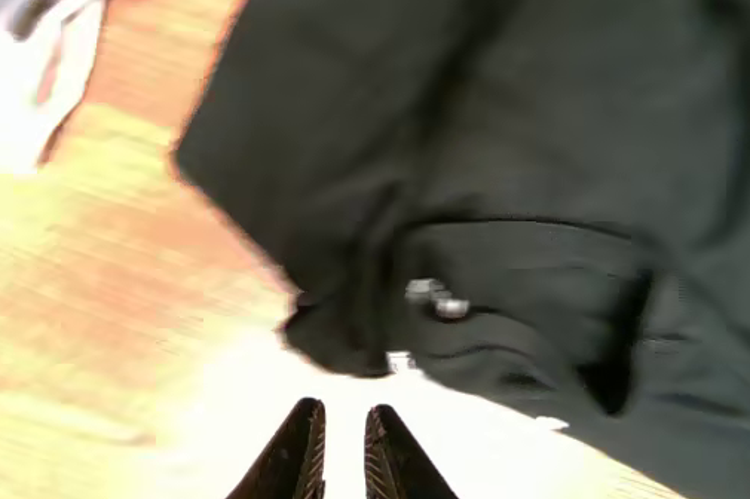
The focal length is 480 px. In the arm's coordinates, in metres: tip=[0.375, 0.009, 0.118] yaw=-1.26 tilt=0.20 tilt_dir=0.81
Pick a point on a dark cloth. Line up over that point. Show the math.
Dark cloth: pixel (535, 144)
Going straight down, the gripper lands at: (373, 256)
Gap right in the picture: about 0.063 m
Gap up in the picture: about 0.047 m
Picture right, in the arm's axes = (cos(yaw), sin(yaw)) = (cos(-1.26), sin(-1.26)) = (0.306, -0.952)
Picture up, in the arm's axes = (-sin(yaw), cos(yaw)) = (0.952, 0.306)
Move = gap right * picture right + gap up * picture up = 0.063 * (0.306, -0.952) + 0.047 * (0.952, 0.306) = (0.064, -0.046) m
New position = tip + move = (0.375, 0.009) + (0.064, -0.046) = (0.439, -0.037) m
Length of the move = sqrt(0.064^2 + (-0.046)^2) = 0.079 m
Already lined up (within 0.02 m)? 0.079 >= 0.02, so no
